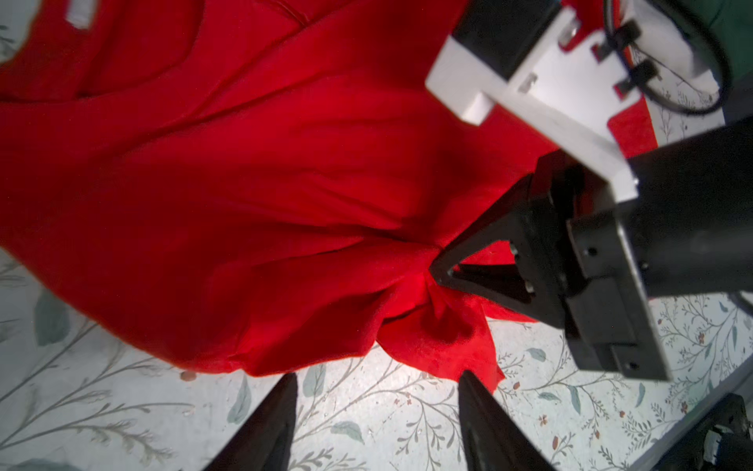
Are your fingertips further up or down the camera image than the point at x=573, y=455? up
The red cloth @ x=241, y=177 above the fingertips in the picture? yes
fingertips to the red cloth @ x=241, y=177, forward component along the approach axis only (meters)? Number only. 0.099
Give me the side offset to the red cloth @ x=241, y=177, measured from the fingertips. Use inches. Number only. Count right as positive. -3.2
